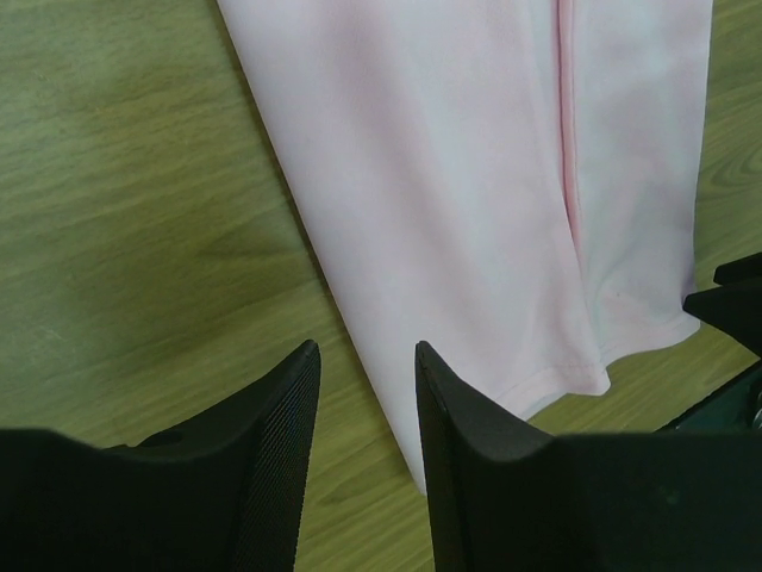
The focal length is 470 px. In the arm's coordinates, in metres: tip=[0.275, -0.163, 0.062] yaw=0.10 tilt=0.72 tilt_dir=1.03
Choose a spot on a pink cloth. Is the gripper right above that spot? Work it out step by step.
Pink cloth: at (488, 157)
Spot straight below the gripper: (313, 304)
Offset right in the image ~ 0.081 m
Offset up in the image ~ 0.056 m
Image right, in the arm's axes = (cos(yaw), sin(yaw)) = (cos(0.10), sin(0.10)) = (0.995, 0.100)
Image up, in the arm's axes = (-sin(yaw), cos(yaw)) = (-0.100, 0.995)
Move = offset right * image right + offset up * image up = 0.081 * (0.995, 0.100) + 0.056 * (-0.100, 0.995) = (0.075, 0.064) m
New position = tip + move = (0.275, -0.163) + (0.075, 0.064) = (0.350, -0.099) m
Length of the move = sqrt(0.075**2 + 0.064**2) = 0.099 m
Lined up (within 0.02 m)? 0.099 >= 0.02, so no
